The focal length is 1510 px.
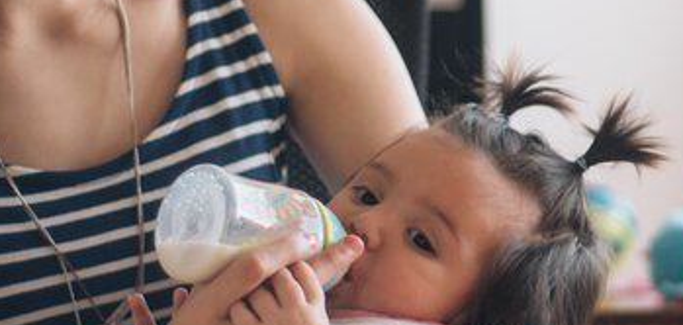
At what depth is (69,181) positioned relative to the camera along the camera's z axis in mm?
1298

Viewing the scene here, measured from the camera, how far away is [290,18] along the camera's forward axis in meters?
1.45

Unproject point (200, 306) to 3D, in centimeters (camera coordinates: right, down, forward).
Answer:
(-10, 10, 109)

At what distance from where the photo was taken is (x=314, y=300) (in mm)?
1042

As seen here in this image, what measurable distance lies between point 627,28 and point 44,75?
175 centimetres

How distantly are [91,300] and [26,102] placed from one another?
187mm

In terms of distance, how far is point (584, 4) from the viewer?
2.87 m

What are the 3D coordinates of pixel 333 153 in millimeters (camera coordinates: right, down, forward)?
(-8, -8, 1440)

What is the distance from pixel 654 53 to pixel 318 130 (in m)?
1.60

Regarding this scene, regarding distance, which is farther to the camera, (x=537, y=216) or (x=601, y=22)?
(x=601, y=22)

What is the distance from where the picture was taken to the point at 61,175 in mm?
1294

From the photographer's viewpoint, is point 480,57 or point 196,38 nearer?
point 196,38

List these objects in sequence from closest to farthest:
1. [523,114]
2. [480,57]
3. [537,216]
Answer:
[537,216], [480,57], [523,114]

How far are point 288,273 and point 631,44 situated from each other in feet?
6.47

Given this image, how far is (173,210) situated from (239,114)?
0.31 metres

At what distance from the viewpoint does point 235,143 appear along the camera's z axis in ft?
4.48

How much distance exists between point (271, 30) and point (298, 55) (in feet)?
0.12

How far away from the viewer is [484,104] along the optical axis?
143 cm

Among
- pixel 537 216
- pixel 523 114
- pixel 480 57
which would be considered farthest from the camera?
pixel 523 114

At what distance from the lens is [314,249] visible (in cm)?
107

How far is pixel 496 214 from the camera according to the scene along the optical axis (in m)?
1.22

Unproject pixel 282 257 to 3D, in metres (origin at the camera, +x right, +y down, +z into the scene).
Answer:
(-0.04, 0.07, 1.04)
